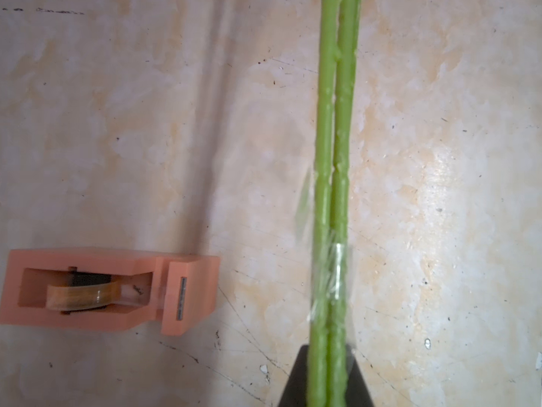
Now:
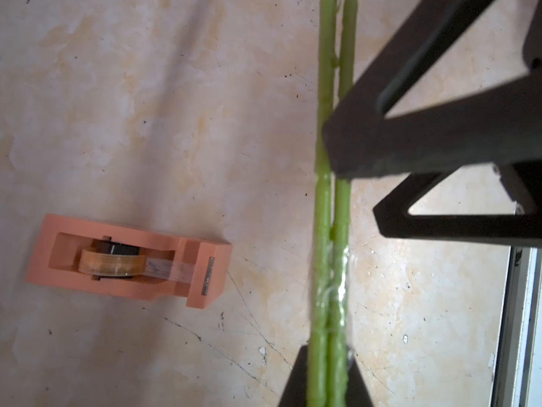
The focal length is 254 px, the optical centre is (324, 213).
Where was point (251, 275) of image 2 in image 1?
[244, 287]
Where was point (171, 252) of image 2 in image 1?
[149, 274]
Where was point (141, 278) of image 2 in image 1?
[114, 307]
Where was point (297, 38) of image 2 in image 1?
[267, 18]
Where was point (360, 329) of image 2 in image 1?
[372, 337]
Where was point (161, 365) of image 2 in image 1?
[160, 391]
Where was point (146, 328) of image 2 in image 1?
[141, 353]
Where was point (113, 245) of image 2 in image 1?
[79, 276]
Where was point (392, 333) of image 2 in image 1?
[410, 338]
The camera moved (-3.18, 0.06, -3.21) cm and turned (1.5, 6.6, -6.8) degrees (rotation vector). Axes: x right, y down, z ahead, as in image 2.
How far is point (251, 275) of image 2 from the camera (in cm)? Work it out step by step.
Match in image 1: (244, 287)
Lens distortion: small
With the camera's turn undone = (244, 287) rotated by (-1.5, -6.6, 6.8) degrees = (201, 286)
Disparity in x = 201 − 251 = -50 px
Pixels from centre = 201 − 324 = -123 px
Depth = (focal length × move right − pixels from centre × move ahead) / disparity = (254 × (-3.18) − (-123) × (-3.21)) / (-50) = (-807.72 − 394.83) / (-50) = -1202.55 / (-50) = 24.1 cm
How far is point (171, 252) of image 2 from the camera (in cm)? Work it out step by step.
Match in image 1: (149, 274)
Lens distortion: small
With the camera's turn undone = (149, 274) rotated by (-1.5, -6.6, 6.8) degrees = (93, 262)
Disparity in x = 93 − 171 = -78 px
Pixels from centre = 93 − 324 = -231 px
Depth = (focal length × move right − pixels from centre × move ahead) / disparity = (254 × (-3.18) − (-231) × (-3.21)) / (-78) = (-807.72 − 741.51) / (-78) = -1549.23 / (-78) = 19.9 cm
